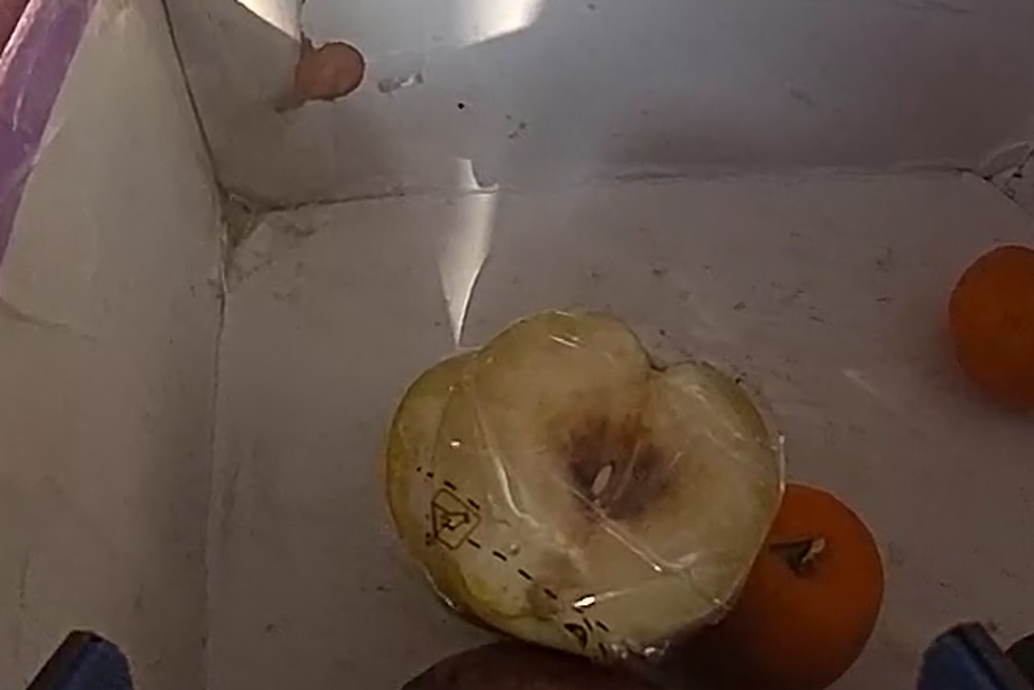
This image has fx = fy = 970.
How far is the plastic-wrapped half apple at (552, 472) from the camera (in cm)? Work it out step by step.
Physical span ≈ 7.0 cm
Edges: (402, 400), (749, 568)
Span in the image = sqrt((749 - 402)^2 + (568 - 400)^2) = 386 px
Depth = focal length * physical span / span in the image = 970 * 7.0 / 386 = 17.6 cm
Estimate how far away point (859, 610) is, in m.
0.182
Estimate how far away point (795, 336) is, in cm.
24.6
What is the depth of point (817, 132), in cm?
25.9
